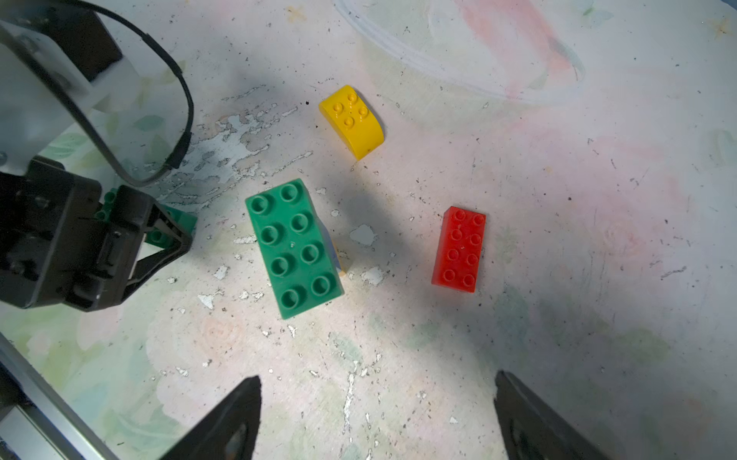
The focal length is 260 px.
[INFO] end effector aim correction toward the green brick at (295, 246): 4.0 cm to the left, 2.4 cm up
[INFO] lateral move to align with the yellow brick at (344, 109): 2.7 cm to the left
[INFO] the green brick at (295, 246) offset from the jaw tips along pointing direction: 5.6 cm
